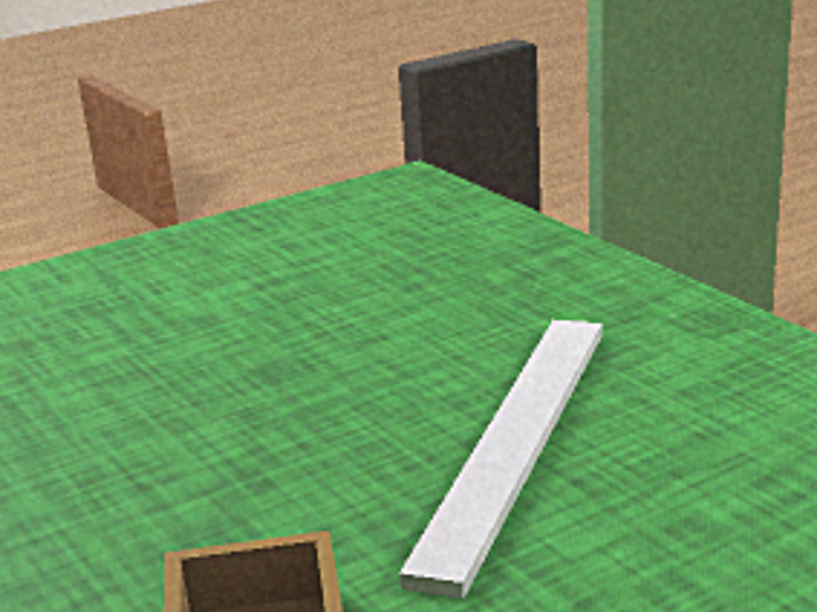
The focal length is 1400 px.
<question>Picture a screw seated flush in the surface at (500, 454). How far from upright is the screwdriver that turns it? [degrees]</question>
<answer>0</answer>
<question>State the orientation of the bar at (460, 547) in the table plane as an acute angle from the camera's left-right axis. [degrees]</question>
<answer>70</answer>
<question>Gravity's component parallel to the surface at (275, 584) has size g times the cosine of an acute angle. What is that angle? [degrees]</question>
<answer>0</answer>
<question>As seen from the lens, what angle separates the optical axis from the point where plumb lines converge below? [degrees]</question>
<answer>66</answer>
